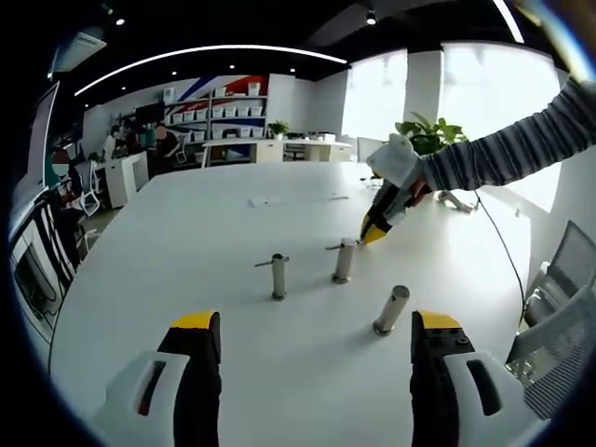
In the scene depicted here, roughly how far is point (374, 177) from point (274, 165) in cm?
52.6

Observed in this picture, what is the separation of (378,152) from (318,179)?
511 mm

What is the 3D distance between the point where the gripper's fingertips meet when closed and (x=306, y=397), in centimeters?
9.4

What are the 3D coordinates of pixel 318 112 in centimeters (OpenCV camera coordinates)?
(20.0, -316.6, 472.5)

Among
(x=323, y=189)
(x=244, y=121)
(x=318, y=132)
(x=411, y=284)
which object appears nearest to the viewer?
(x=411, y=284)

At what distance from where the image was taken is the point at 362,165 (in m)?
1.26

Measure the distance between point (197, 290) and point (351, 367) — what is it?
21.3 centimetres

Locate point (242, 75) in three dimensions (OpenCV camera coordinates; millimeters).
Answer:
(-1843, -4076, 3873)

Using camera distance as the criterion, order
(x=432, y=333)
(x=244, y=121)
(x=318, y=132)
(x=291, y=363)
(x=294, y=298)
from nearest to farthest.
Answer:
(x=432, y=333) < (x=291, y=363) < (x=294, y=298) < (x=318, y=132) < (x=244, y=121)

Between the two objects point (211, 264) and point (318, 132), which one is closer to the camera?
point (211, 264)

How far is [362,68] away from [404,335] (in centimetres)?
461.4

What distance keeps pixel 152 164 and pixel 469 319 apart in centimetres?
473.7

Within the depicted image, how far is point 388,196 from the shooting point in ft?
1.09

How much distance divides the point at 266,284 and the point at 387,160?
0.25m

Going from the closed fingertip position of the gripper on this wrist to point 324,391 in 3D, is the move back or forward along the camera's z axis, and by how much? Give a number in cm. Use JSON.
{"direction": "forward", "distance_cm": 2.0}

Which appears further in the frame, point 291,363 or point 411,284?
point 411,284

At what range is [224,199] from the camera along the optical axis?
51.2 cm

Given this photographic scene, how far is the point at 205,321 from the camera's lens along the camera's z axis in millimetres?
84

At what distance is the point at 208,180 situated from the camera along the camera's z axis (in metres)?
0.69

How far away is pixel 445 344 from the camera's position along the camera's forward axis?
0.06 meters

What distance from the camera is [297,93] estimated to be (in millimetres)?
4508

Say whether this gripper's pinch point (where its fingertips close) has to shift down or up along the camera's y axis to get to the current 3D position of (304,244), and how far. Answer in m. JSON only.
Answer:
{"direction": "up", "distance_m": 0.030}

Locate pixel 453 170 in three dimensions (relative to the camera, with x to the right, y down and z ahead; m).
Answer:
(0.218, -0.089, 0.239)

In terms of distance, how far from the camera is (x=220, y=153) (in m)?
4.04

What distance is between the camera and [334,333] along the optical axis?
0.20m

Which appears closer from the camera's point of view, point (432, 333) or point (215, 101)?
point (432, 333)

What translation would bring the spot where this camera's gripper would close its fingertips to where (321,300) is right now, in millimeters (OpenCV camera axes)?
(9, 33, 126)
